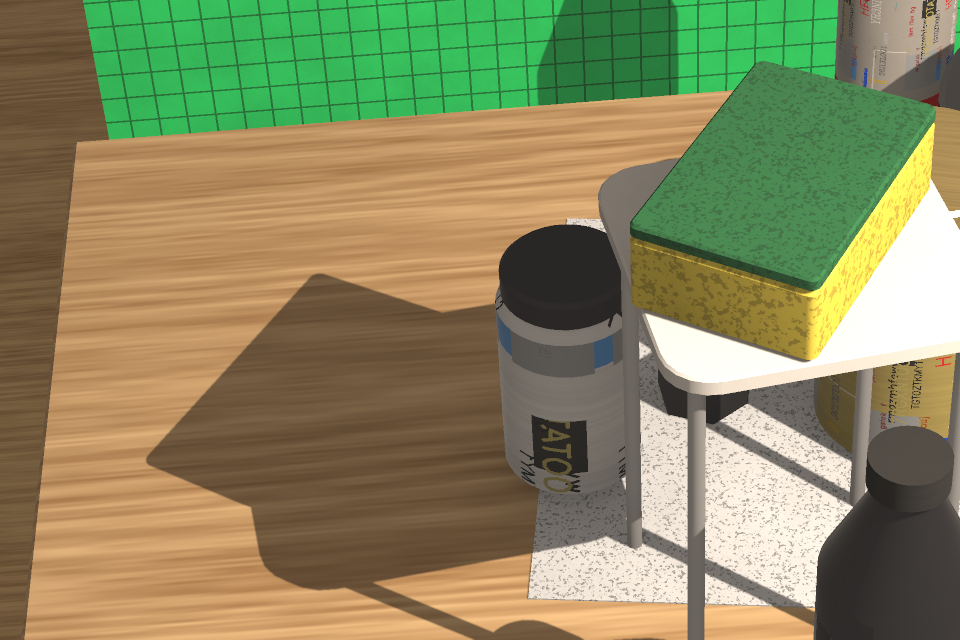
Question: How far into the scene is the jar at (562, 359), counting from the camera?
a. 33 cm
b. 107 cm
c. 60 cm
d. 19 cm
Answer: b.

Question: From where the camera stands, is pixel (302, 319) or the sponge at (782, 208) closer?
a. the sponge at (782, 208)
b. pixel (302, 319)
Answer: a.

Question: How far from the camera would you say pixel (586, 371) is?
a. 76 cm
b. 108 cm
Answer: b.

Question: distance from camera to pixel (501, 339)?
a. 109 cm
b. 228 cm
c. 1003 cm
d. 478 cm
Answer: a.

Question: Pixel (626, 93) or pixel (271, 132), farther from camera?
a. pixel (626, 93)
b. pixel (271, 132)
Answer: a.

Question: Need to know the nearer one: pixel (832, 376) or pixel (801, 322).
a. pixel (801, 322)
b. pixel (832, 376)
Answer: a.

